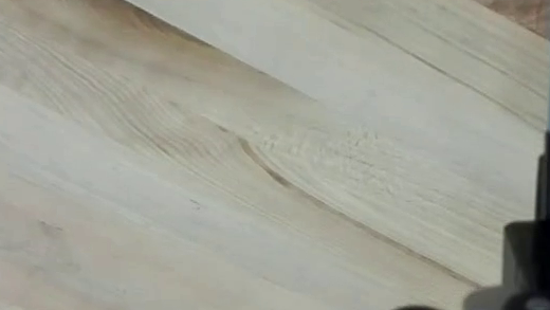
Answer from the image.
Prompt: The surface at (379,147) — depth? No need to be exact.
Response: Estimated at 40 cm.

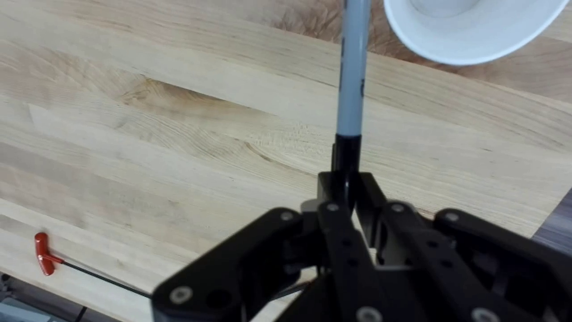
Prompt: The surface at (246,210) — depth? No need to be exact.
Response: Estimated at 43 cm.

